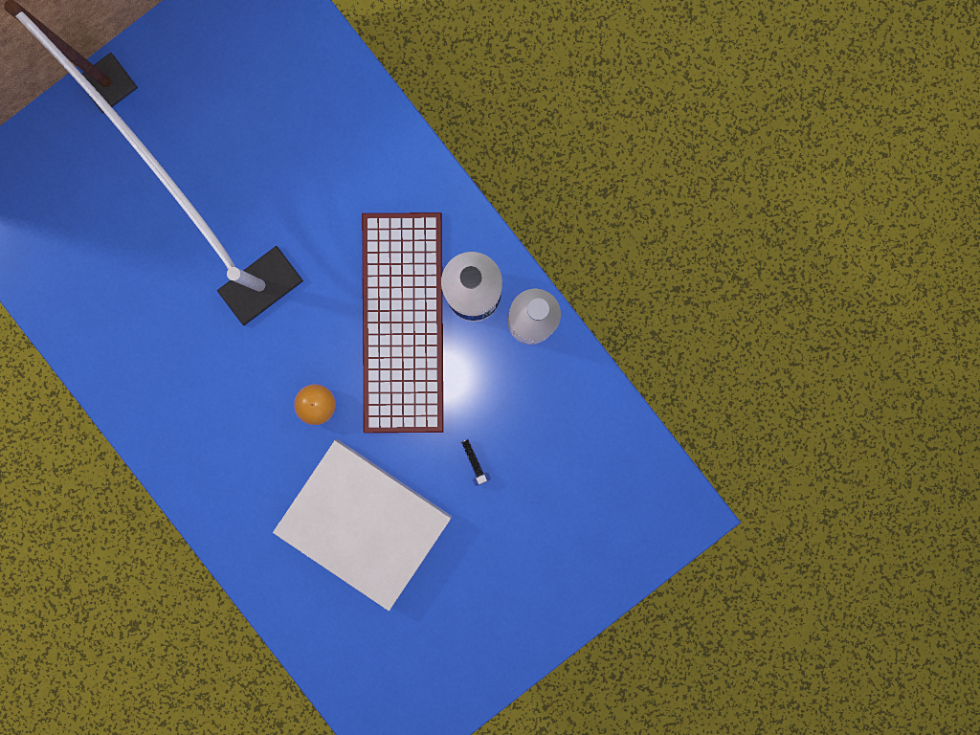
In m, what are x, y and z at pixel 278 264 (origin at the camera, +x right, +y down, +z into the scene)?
(-0.344, -0.167, 1.919)

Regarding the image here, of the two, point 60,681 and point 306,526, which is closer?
point 306,526

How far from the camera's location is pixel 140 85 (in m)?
1.94

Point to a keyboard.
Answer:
(402, 322)

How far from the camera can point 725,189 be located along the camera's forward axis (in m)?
2.58

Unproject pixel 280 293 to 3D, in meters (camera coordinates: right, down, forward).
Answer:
(-0.340, -0.120, 1.918)

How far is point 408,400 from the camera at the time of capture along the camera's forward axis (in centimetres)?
191.2

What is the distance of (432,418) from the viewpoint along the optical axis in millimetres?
1912

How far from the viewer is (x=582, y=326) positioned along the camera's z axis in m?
1.93

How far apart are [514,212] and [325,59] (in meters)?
0.73

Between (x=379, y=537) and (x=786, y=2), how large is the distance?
59.97 inches

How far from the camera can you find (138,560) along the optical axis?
2.56 m

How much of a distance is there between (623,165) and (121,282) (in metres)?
1.15

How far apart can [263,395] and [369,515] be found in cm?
26.4

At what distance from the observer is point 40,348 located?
76.03 inches

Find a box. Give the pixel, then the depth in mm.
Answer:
[362,524], 1886 mm

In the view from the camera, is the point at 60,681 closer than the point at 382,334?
No

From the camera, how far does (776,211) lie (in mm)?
2579
